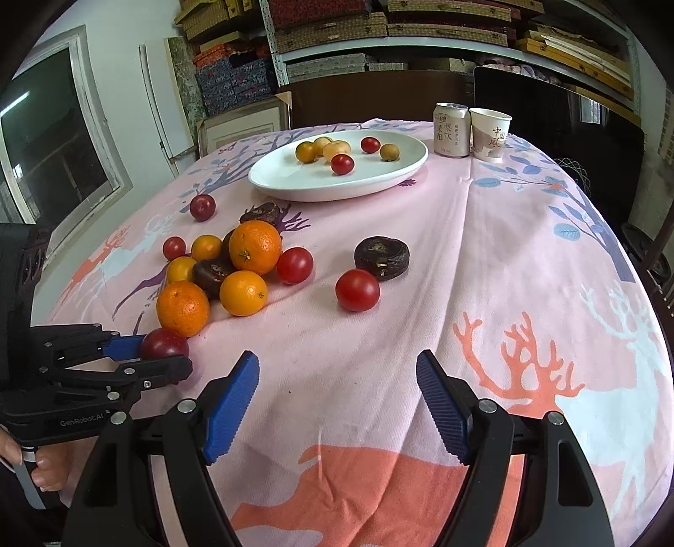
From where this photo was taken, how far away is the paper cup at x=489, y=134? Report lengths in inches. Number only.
11.8

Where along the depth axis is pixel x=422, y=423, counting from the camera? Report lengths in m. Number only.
0.122

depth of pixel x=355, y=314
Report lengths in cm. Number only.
18.2

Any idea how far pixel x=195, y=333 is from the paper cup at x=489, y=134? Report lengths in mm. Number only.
454

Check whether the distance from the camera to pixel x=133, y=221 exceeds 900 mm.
no

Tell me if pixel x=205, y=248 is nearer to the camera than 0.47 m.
yes

